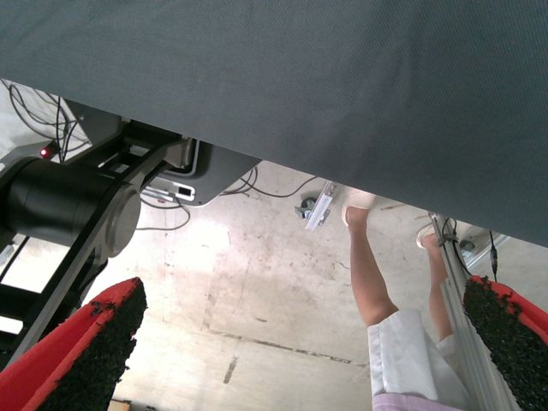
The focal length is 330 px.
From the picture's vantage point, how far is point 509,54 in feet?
0.529

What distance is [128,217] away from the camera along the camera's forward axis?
0.535 m

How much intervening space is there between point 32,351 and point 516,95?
0.745 feet

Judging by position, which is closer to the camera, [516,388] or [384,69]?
[516,388]

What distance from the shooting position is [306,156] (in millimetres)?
216

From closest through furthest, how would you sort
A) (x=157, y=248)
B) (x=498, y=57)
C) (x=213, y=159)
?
1. (x=498, y=57)
2. (x=213, y=159)
3. (x=157, y=248)

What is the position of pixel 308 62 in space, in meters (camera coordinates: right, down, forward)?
(0.018, -0.080, 0.177)

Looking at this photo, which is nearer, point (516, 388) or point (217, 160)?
point (516, 388)

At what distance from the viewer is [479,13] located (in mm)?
152

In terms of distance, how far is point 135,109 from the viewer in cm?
20.7

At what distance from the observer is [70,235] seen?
1.576 feet

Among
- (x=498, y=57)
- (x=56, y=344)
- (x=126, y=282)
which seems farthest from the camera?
(x=498, y=57)

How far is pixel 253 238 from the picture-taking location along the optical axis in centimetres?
163.4

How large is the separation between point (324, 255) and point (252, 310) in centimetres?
70.5

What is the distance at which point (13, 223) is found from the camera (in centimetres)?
47.4

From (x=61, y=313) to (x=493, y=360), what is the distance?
50.7 cm

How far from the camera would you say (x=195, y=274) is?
74.66 inches

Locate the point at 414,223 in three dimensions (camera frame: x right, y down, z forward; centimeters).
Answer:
(62.3, 4.8, 145.9)

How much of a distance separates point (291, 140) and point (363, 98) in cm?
5.0

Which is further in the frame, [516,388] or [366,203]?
[366,203]

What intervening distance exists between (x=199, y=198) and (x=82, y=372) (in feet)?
3.272

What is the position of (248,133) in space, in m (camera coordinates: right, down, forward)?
(-0.016, -0.050, 0.209)

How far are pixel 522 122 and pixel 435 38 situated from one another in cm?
7.3
